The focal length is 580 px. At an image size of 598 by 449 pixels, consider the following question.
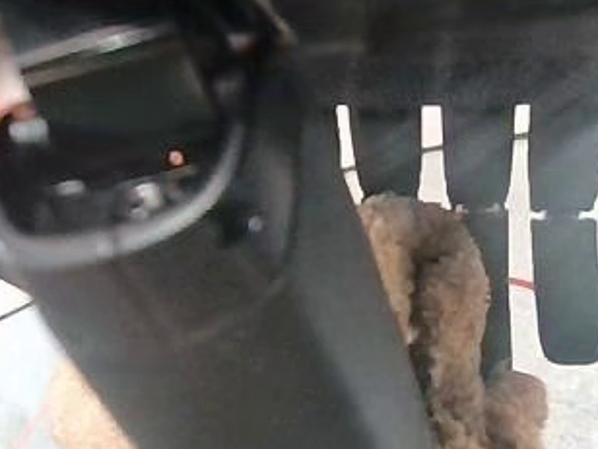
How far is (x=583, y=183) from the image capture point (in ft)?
0.330

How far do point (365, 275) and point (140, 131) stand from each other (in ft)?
0.091

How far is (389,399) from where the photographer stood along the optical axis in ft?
0.232

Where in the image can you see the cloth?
(461, 368)

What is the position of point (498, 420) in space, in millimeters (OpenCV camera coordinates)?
(36, 36, 100)

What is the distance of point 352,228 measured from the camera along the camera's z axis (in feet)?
0.214

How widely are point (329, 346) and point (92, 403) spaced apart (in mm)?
141

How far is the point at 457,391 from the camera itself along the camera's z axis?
94mm

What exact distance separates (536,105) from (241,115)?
5.2 cm

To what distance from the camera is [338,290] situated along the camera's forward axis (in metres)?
0.062

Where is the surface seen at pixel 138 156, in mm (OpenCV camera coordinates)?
(-14, -6, 57)

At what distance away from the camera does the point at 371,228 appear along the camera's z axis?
0.101m

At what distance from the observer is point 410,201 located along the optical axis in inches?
4.25

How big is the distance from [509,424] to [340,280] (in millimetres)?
60

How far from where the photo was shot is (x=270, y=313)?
58mm
